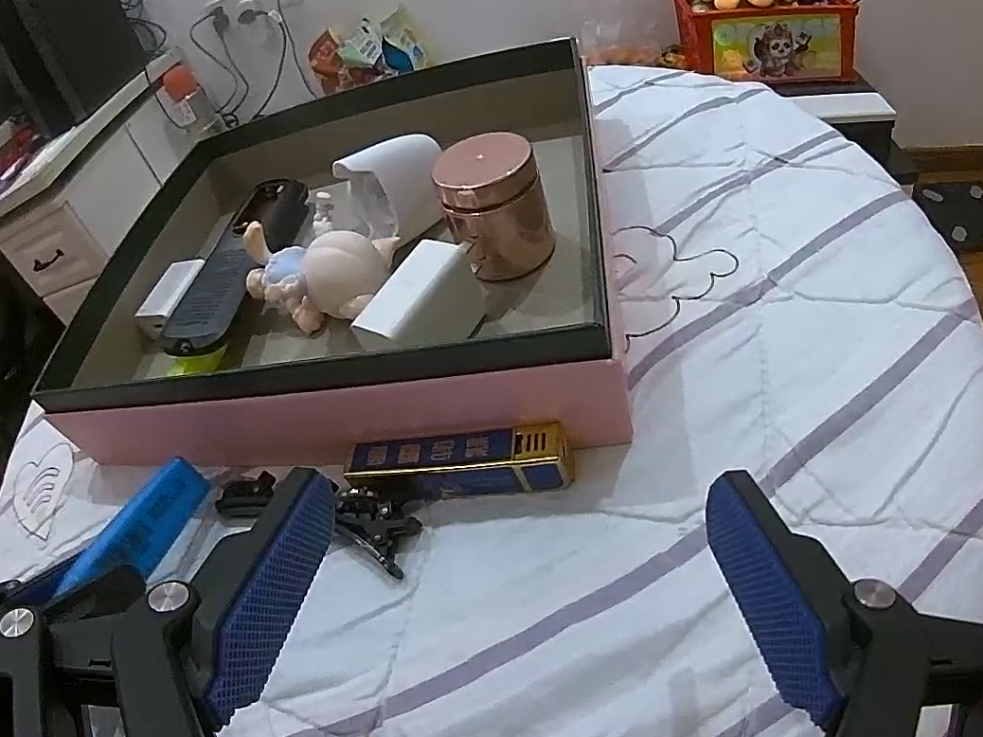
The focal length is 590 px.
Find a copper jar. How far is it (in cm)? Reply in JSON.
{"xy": [495, 214], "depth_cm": 24.2}
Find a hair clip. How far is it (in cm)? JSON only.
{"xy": [367, 517], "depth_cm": 19.5}
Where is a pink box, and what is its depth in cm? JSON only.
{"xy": [358, 413], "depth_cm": 19.5}
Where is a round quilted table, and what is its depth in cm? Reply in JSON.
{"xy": [765, 342], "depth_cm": 21.1}
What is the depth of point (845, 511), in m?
0.158
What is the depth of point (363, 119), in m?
0.360
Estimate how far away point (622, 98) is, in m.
0.365
